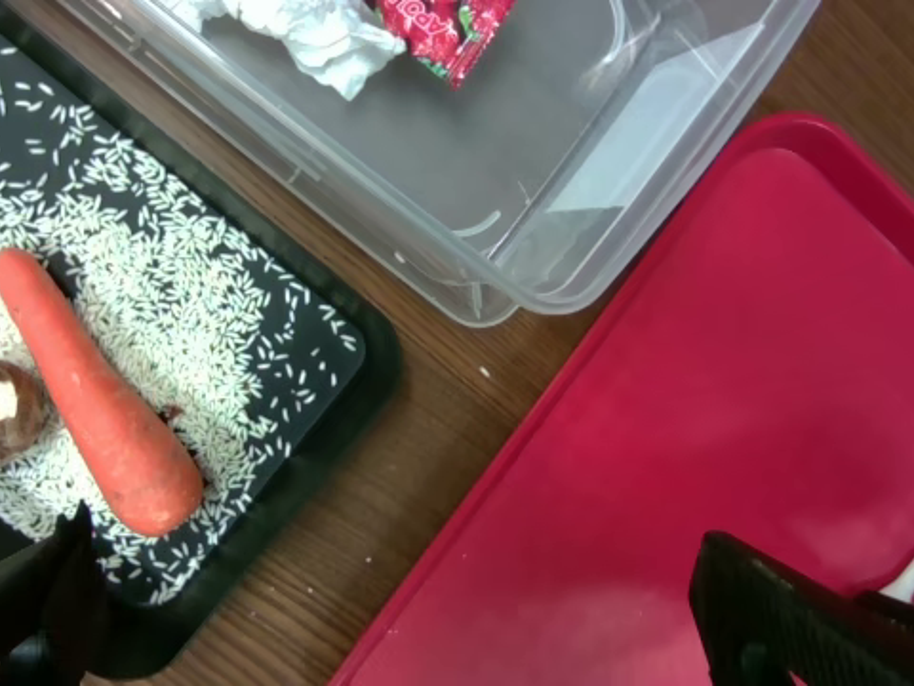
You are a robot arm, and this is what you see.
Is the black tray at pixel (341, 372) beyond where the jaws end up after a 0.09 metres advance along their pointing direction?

Yes

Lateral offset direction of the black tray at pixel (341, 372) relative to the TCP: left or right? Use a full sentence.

Compared with the jaws, the black tray at pixel (341, 372) is off to the left.

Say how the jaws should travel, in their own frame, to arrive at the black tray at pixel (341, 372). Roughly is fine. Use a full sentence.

Measured from the fingertips in the tool frame, the black tray at pixel (341, 372) lies 0.03 metres left, 0.07 metres down and 0.18 metres forward.

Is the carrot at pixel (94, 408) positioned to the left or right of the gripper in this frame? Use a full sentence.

To grasp the carrot at pixel (94, 408), the jaws have to slide left.

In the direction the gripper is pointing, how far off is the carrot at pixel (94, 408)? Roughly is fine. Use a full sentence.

The axial distance from the jaws to the carrot at pixel (94, 408) is 0.14 metres.

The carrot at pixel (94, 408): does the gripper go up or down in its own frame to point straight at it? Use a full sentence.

In the gripper's frame, pointing straight at the carrot at pixel (94, 408) requires the gripper to move down.

